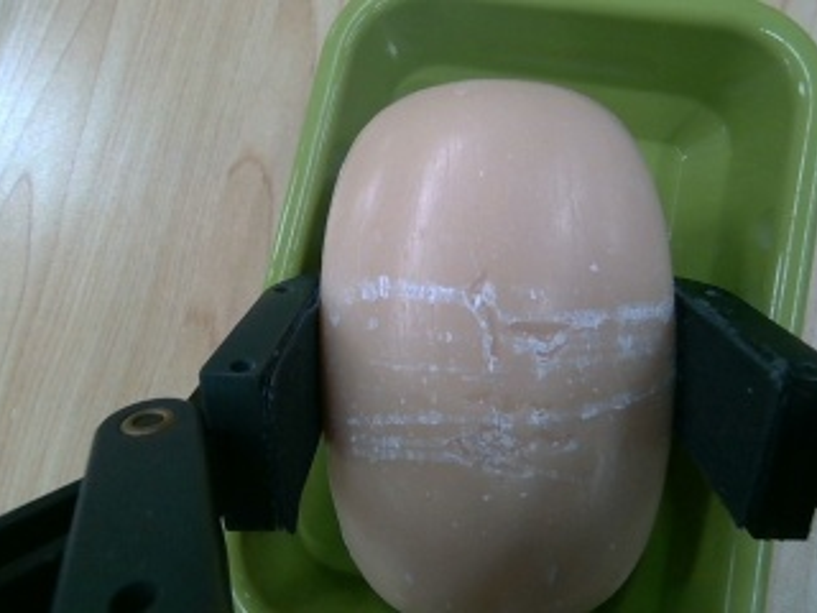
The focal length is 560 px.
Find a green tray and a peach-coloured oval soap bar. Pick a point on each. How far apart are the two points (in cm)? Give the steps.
Green tray: at (705, 70), depth: about 10.8 cm
Peach-coloured oval soap bar: at (499, 279), depth: about 7.5 cm
Gap across the image: about 6.2 cm
Depth gap = 10.8 - 7.5 = 3.3 cm
Total distance = sqrt(gap across the image^2 + depth gap^2) = sqrt(6.2^2 + 3.3^2) = 7.0 cm
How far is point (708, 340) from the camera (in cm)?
7.9
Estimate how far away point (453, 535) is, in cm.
7.4
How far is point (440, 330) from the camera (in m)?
0.074
